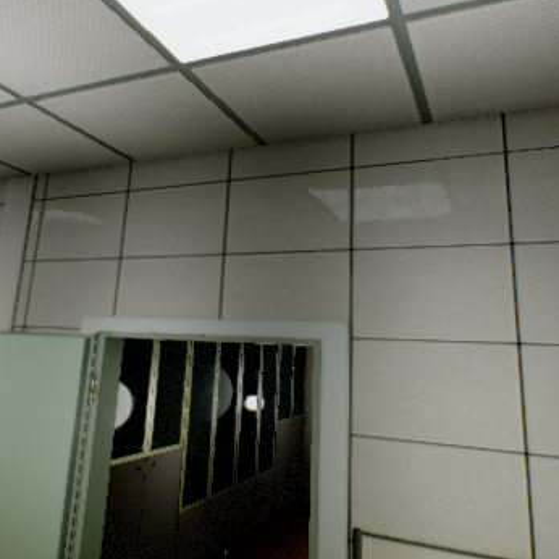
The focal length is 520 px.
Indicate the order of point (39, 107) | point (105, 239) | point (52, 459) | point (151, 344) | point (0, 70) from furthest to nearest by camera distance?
point (151, 344)
point (105, 239)
point (52, 459)
point (39, 107)
point (0, 70)

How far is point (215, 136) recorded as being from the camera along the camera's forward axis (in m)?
3.10

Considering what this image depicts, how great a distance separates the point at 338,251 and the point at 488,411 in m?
1.09

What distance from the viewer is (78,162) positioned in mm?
3635

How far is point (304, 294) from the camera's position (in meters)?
3.00

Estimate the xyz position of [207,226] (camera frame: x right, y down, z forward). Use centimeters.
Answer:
(-47, -36, 332)

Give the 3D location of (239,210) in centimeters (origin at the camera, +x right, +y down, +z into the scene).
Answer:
(-26, -45, 324)

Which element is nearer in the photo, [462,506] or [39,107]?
[462,506]

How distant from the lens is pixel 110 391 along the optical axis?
11.6 ft

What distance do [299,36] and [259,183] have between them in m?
1.24

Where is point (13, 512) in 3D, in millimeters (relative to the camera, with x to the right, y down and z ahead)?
(-1698, 1459, 3389)

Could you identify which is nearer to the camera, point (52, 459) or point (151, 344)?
point (52, 459)

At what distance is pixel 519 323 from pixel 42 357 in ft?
9.59

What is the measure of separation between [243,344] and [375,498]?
133 inches

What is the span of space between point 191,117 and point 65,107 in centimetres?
71

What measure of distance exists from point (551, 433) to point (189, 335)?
1.97 meters

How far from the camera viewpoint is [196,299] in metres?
3.27

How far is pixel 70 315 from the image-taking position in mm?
3636

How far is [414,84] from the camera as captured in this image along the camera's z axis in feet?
8.06

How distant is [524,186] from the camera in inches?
104

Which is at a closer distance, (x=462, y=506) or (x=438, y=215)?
(x=462, y=506)

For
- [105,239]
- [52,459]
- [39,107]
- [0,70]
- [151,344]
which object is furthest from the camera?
[151,344]

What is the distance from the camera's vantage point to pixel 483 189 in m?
2.72
